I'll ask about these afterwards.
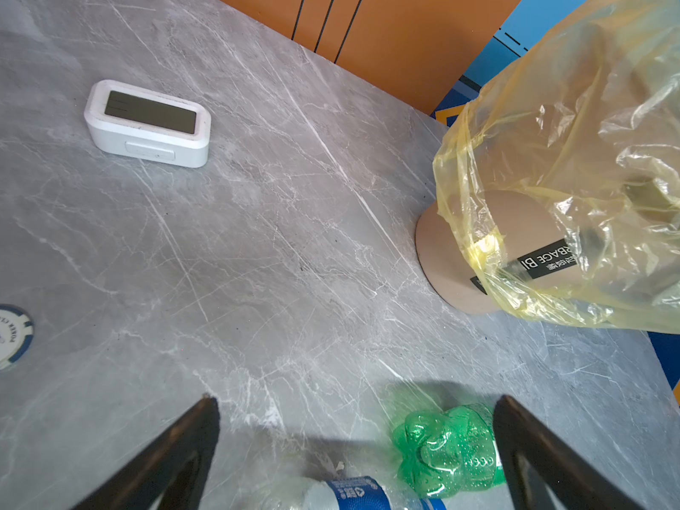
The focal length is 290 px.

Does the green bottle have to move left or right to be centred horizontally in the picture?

left

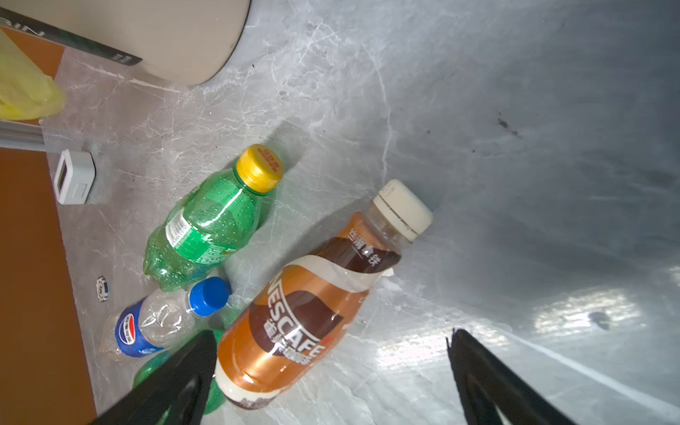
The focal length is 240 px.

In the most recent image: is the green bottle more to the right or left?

left

